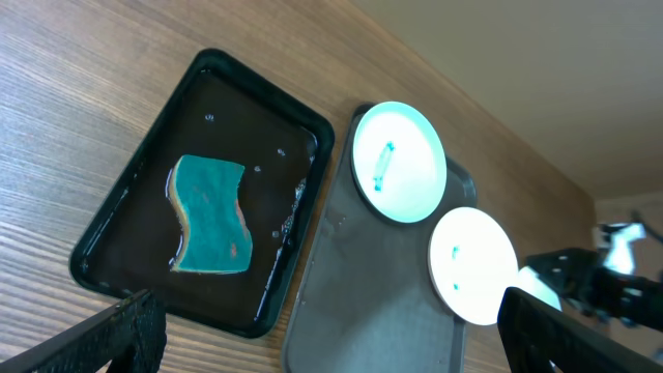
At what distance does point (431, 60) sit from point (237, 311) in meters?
0.562

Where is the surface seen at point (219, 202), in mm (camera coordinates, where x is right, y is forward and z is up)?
(-115, 342, -16)

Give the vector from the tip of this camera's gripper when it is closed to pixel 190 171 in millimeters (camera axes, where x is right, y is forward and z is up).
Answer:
(-140, 237, 49)

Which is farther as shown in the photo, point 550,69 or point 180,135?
point 550,69

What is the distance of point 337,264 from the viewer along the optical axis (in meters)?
0.434

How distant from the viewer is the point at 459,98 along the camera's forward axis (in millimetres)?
682

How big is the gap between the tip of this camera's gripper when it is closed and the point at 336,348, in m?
0.349

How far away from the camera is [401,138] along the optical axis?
545 mm

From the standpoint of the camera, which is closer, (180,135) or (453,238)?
(180,135)

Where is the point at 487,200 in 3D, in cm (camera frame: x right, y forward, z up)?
(30.1, 64.9, -2.6)

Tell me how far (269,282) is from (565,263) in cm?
41.2

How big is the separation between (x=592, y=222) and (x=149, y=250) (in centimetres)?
104.2

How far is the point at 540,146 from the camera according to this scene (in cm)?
79.3

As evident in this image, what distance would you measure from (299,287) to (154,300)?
1.043 feet

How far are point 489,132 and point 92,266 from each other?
0.715 metres

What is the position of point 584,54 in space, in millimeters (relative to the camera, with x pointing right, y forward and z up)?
(428, 562, 225)

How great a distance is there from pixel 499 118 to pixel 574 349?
77.6 centimetres

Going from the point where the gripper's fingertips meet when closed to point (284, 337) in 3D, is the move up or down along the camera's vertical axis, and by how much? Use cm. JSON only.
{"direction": "down", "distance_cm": 13.4}

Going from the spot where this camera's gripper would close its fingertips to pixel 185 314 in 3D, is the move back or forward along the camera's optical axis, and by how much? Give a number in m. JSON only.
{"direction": "forward", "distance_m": 0.231}

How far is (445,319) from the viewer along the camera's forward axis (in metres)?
0.514

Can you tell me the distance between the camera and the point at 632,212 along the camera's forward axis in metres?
0.836

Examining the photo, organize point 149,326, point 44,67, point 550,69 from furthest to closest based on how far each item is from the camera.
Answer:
point 550,69, point 44,67, point 149,326

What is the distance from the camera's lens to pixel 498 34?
0.568m

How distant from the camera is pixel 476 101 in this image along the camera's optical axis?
0.714 meters

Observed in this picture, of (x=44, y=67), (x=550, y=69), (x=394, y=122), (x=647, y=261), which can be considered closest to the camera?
(x=44, y=67)

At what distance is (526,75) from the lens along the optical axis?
2.057 ft

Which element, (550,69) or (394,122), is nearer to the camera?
(394,122)
